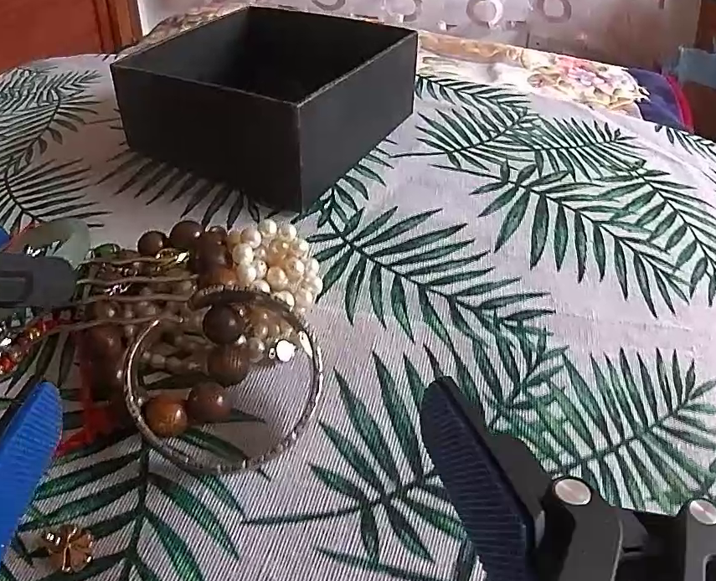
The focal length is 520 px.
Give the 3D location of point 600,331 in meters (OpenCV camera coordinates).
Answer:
(0.100, 0.018, 0.195)

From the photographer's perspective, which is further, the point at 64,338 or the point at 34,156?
the point at 34,156

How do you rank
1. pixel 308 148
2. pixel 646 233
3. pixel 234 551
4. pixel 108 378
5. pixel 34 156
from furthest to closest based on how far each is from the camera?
pixel 34 156 → pixel 646 233 → pixel 308 148 → pixel 108 378 → pixel 234 551

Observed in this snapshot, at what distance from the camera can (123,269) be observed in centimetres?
18.3

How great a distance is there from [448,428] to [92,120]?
0.32 meters

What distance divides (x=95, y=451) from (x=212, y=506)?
0.145 feet

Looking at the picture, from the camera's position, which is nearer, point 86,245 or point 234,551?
point 234,551

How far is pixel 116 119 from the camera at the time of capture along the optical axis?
310 mm

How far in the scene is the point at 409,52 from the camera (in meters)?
0.27

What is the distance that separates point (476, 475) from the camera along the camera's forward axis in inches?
3.56

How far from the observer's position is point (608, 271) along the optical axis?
22.0 cm

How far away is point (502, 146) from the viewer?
29.5 cm

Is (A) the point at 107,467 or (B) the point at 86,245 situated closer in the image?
(A) the point at 107,467

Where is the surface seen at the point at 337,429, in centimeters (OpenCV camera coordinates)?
(-0.6, 4.5, 16.2)

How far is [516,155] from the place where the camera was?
0.942 ft

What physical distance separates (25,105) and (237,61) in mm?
187

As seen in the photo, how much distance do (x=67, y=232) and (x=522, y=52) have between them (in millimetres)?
1333

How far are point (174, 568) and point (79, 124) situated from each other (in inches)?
11.87

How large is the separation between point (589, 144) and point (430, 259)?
16.7cm

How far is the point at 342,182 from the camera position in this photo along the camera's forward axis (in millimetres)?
259

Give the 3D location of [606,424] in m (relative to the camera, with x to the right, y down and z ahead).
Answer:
(0.091, 0.048, 0.165)

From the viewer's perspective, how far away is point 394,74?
0.26 meters

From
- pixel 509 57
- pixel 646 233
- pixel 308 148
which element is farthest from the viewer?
pixel 509 57
